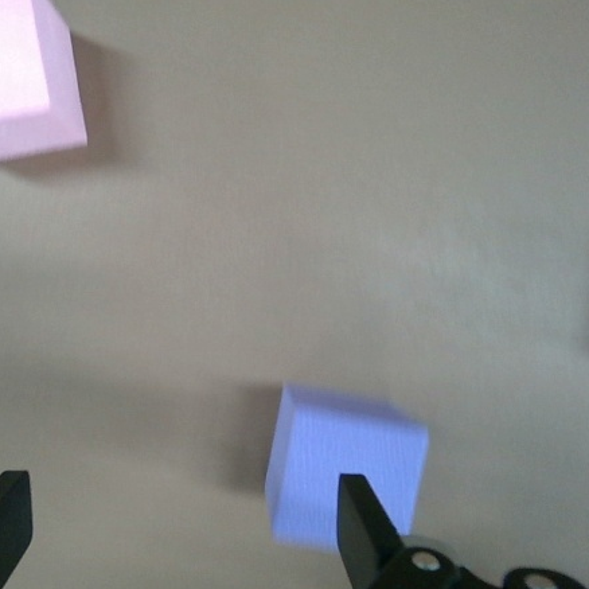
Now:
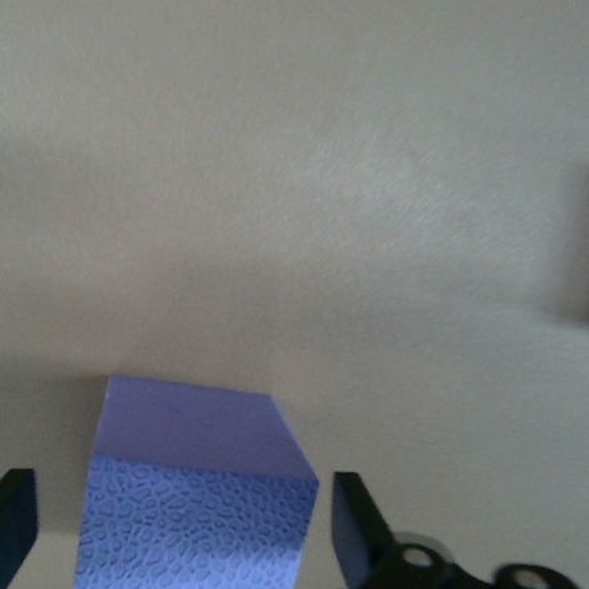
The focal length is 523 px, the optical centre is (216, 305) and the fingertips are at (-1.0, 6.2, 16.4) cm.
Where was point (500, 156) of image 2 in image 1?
[540, 245]
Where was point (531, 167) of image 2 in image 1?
[564, 251]
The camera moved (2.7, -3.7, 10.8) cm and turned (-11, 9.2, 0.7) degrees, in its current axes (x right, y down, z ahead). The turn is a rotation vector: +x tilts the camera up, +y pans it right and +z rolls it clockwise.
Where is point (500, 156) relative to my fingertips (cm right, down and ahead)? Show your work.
Match in image 1: (540, 245)
Lens distortion: small
Corrected for the turn = (540, 245) rotated by (11, -9.2, -0.7) degrees = (442, 145)
Shift in x = 442 − 500 = -58 px
Pixels from centre = 442 − 216 = 226 px
Depth = (focal length × move right − pixels from centre × move ahead) ÷ shift = (523 × 2.7 − 226 × 10.8) ÷ (-58) = (1412.1 − 2440.8) ÷ (-58) = -1028.7 ÷ (-58) = 17.7 cm
Right of the camera = (x − centre x) × depth ÷ focal length = (500 − 216) × 17.7 ÷ 523 = 9.6 cm
Down from the camera = (y − centre y) × depth ÷ focal length = (156 − 305) × 17.7 ÷ 523 = -5.0 cm
From the fingertips = (right, down, depth) − fingertips = (9.6, -5.0, 17.7) − (-1.0, 6.2, 16.4) = (10.6, -11.2, 1.3) cm
Between the fingers? no
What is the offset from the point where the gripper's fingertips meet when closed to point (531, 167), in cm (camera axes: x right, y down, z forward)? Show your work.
Match in image 1: (564, 251)
Lens distortion: small
Corrected for the turn = (564, 251) rotated by (11, -9.2, -0.7) degrees = (463, 152)
Shift in x = 463 − 531 = -68 px
Pixels from centre = 463 − 216 = 247 px
Depth = (focal length × move right − pixels from centre × move ahead) ÷ shift = (523 × 2.7 − 247 × 10.8) ÷ (-68) = (1412.1 − 2667.6) ÷ (-68) = -1255.5 ÷ (-68) = 18.5 cm
Right of the camera ≈ 11.3 cm
Down from the camera ≈ -4.9 cm
From the fingertips = (right, down, depth) − fingertips = (11.3, -4.9, 18.5) − (-1.0, 6.2, 16.4) = (12.3, -11.1, 2.1) cm
Between the fingers? no
